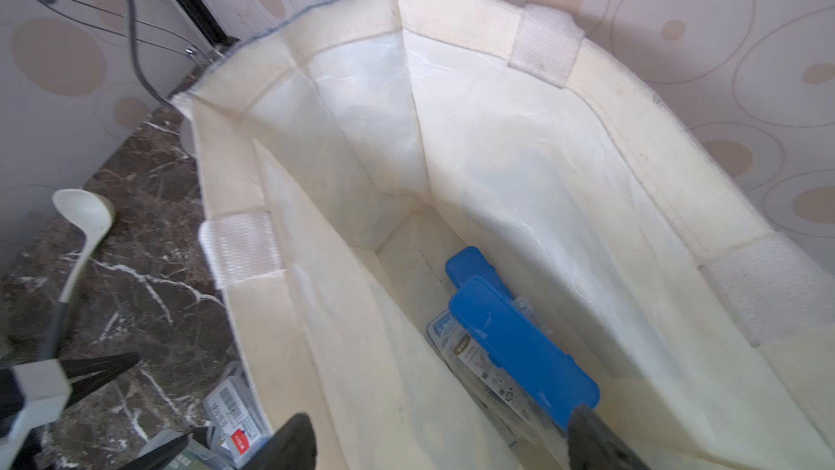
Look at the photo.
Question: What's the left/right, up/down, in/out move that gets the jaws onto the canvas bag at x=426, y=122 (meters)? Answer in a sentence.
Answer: For the jaws to reach the canvas bag, they need to travel 0.013 m to the left, 0.051 m up and 0.230 m forward.

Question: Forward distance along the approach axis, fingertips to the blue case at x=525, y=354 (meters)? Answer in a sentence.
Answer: In the gripper's forward direction, the gap from the tips to the blue case at x=525, y=354 measures 0.169 m.

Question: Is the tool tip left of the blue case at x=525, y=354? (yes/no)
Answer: Yes

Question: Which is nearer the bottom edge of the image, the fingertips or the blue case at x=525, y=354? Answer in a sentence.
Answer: The fingertips are closer to the bottom edge than the blue case at x=525, y=354.

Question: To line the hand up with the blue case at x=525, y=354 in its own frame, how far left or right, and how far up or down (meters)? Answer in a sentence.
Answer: In the gripper's own frame, pointing the fingers straight at the blue case at x=525, y=354 calls for a shift of 0.080 m to the right and 0.138 m down.

